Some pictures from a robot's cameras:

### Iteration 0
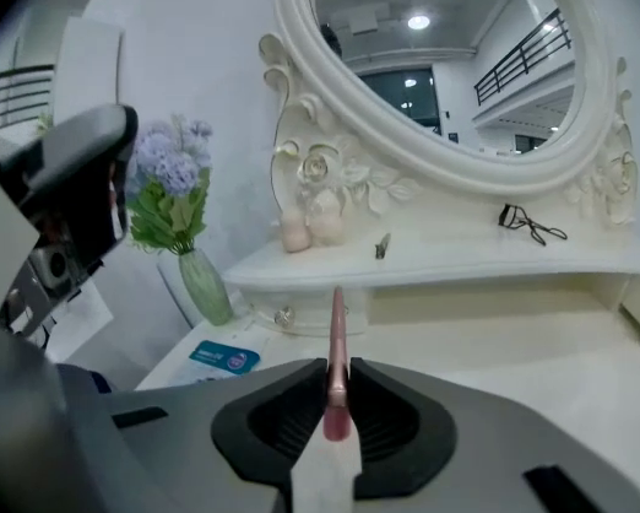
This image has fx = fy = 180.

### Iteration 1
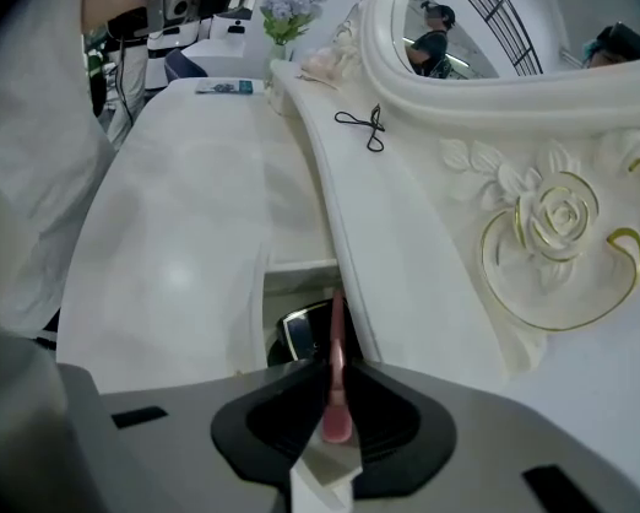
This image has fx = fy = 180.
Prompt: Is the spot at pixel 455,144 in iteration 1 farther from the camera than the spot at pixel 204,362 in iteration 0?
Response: no

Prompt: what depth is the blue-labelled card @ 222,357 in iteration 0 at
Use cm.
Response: 20.4 centimetres

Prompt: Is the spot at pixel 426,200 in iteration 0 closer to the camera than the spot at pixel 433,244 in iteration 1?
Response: no

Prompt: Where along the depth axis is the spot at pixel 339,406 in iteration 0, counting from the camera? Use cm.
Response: 8.4 centimetres

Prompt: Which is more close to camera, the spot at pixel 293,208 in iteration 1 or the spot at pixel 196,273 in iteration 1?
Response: the spot at pixel 196,273 in iteration 1

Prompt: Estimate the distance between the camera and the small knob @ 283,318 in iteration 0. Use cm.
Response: 20.5 centimetres

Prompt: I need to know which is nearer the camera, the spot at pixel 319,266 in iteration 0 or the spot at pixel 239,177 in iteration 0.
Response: the spot at pixel 319,266 in iteration 0

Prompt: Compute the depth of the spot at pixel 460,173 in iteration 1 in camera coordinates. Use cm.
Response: 14.6 centimetres

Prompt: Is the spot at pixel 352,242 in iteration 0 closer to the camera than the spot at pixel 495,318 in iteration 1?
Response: no

